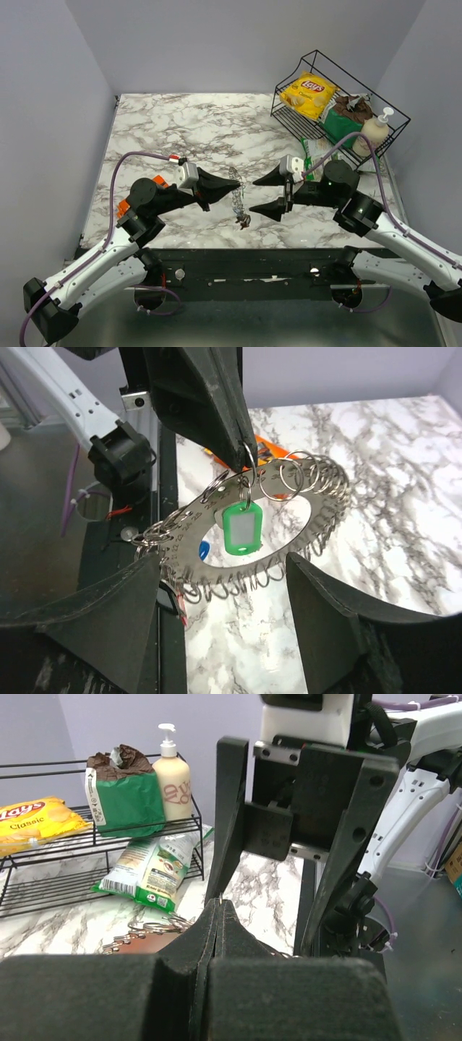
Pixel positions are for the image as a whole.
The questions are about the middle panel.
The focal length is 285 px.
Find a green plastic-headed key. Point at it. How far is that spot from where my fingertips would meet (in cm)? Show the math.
Where the fingertips would meet: pixel (221, 559), depth ≈ 14.9 cm
Green plastic-headed key: pixel (242, 527), depth ≈ 16.5 cm
Ahead = object depth - fingertip depth = 16.5 - 14.9 = 1.6 cm
Right of the fingertips ≈ 1.1 cm
Down from the fingertips ≈ -1.6 cm
Total distance = √(ahead² + right² + down²) = √(1.6² + 1.1² + (-1.6)²) = 2.5 cm
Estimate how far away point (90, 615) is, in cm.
7.6
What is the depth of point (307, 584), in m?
0.103
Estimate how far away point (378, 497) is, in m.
0.550
